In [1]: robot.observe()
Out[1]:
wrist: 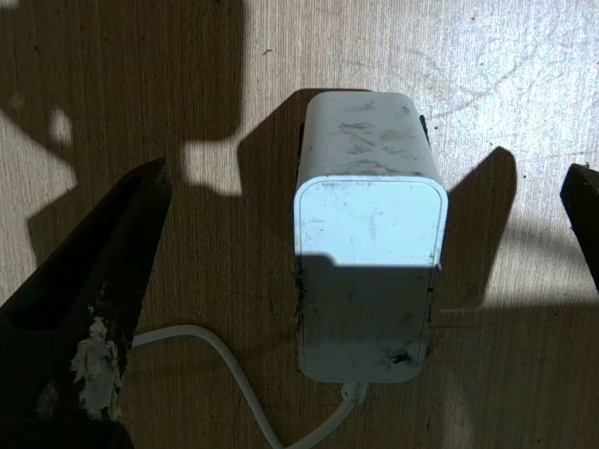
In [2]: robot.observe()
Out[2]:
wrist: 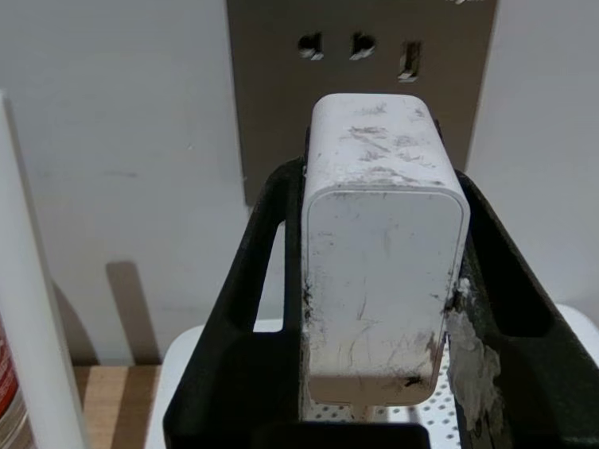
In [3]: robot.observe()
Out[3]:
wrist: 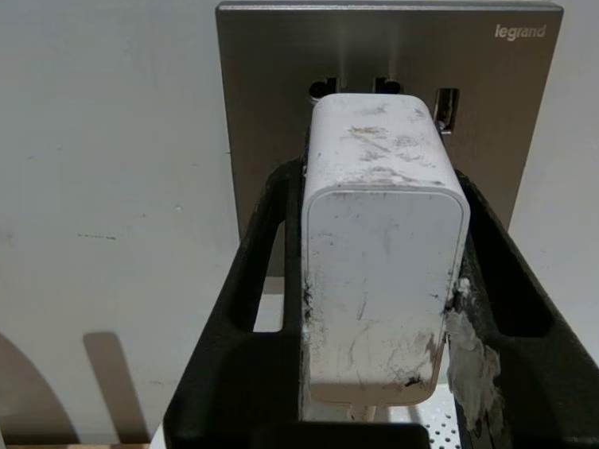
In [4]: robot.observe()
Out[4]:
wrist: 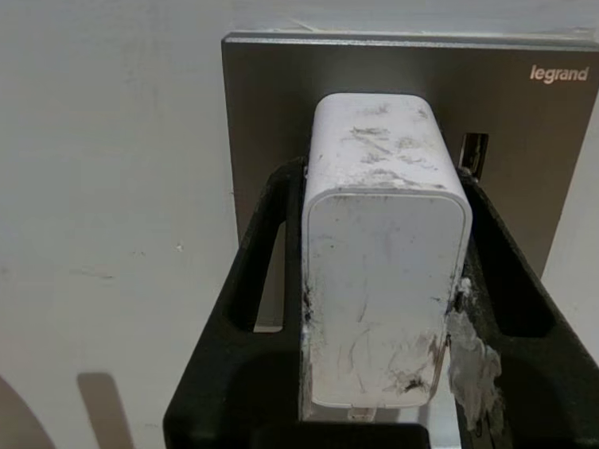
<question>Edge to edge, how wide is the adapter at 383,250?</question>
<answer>~1.2 in.</answer>
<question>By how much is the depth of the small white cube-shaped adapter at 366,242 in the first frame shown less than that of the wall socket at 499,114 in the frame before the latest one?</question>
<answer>2.2 in.</answer>
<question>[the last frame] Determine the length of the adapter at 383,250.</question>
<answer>~2.8 in.</answer>
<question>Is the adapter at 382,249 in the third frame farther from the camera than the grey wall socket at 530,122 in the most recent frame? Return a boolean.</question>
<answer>False</answer>
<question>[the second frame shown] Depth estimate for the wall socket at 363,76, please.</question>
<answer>~7.3 in.</answer>
